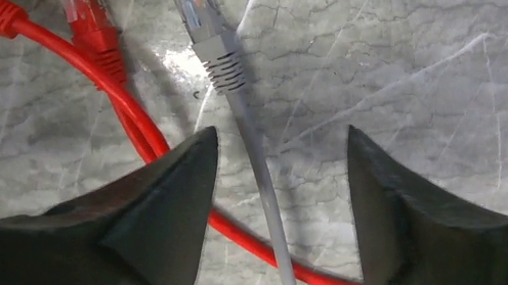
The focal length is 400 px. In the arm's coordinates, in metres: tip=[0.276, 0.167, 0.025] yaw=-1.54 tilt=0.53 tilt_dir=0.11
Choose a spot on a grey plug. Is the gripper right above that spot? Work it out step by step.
Grey plug: at (205, 29)
Spot straight below the gripper: (283, 120)
Offset right in the picture ≈ -0.029 m
Offset up in the picture ≈ 0.038 m
Picture right, in the arm's axes = (cos(yaw), sin(yaw)) = (cos(-1.54), sin(-1.54)) = (0.031, -1.000)
Picture up, in the arm's axes = (-sin(yaw), cos(yaw)) = (1.000, 0.031)
Move = offset right · picture right + offset up · picture up = -0.029 · (0.031, -1.000) + 0.038 · (1.000, 0.031) = (0.037, 0.030) m
Goal = tip + move = (0.276, 0.167) + (0.037, 0.030) = (0.313, 0.197) m
Length of the move = √(0.037² + 0.030²) = 0.048 m
Lined up (within 0.02 m)? 0.048 ≥ 0.02, so no
